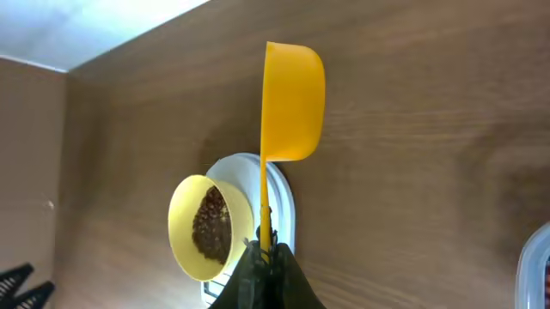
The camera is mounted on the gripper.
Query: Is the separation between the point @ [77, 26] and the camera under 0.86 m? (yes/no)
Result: Yes
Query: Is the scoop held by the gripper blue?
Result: No, it's orange-yellow.
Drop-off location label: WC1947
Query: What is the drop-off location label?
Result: The drop-off location label is WC1947.
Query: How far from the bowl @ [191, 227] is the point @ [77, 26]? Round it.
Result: 0.53 m
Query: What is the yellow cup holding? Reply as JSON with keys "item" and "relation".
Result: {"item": "small dark brown pieces", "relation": "in the yellow cup"}
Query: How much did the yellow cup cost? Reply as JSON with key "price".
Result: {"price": "can't tell from the photo"}
